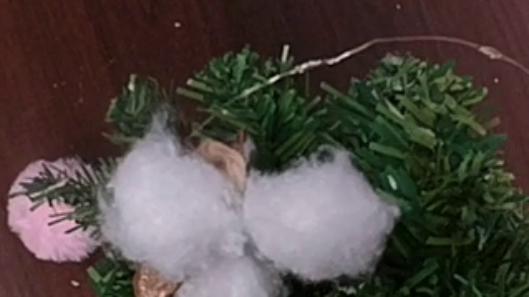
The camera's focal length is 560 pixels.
Left or right: which way does the fluffy pink pom-pom travel to reach the white puff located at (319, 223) in this shot?

right

Is the white puff too wide to fit between gripper fingers opened all the way to 25 mm? Answer yes or no.

yes

Is the white puff farther from or closer to the camera than the fluffy pink pom-pom? State which.

closer

